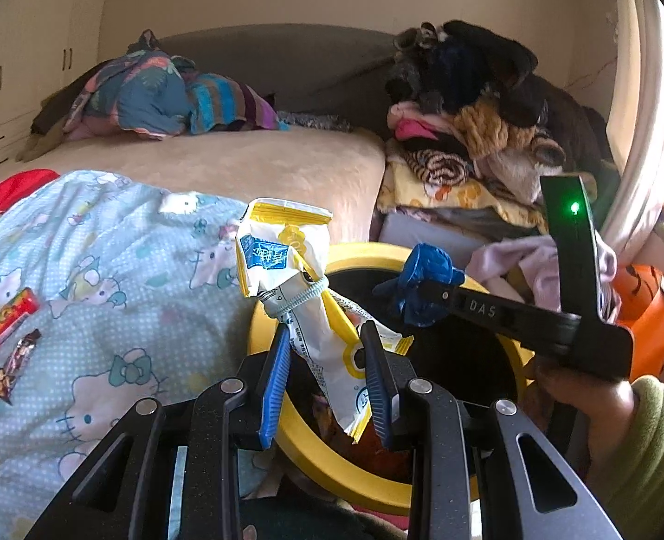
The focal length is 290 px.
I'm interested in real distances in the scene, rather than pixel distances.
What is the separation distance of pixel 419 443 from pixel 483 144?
0.937 meters

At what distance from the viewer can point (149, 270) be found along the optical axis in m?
0.258

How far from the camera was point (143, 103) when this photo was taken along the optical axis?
0.692m

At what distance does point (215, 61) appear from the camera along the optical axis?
1.281 m

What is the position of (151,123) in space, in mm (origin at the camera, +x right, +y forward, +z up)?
(-619, 743, 503)

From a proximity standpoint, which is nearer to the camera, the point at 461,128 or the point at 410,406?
the point at 410,406

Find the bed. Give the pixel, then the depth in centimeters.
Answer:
[260,167], 61.7 centimeters

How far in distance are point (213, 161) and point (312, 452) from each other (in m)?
0.685

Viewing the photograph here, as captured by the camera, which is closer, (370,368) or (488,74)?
(370,368)

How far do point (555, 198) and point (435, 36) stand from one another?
1084 mm

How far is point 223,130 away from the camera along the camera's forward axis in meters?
0.945

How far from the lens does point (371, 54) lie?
1.145m

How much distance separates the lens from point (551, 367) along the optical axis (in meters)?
0.111

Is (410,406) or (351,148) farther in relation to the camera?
(351,148)

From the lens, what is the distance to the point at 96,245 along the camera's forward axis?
10.19 inches

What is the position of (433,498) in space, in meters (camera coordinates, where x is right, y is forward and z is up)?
(0.020, 0.040, -0.044)

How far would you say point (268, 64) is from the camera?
4.116 ft

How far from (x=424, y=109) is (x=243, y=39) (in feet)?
4.033
